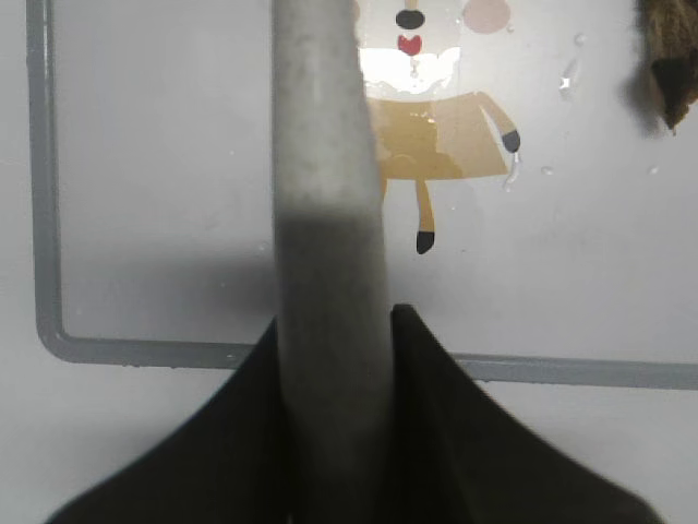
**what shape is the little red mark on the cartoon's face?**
heart

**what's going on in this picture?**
a blurry grey bar-like object is up close by the dark gripper, above a pale surface with a grey border, a tan cartoon figure, some clear droplets and part of a brown object at the top right.

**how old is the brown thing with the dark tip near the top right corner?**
can't tell its age from the photo.

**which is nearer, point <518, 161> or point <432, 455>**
point <432, 455>

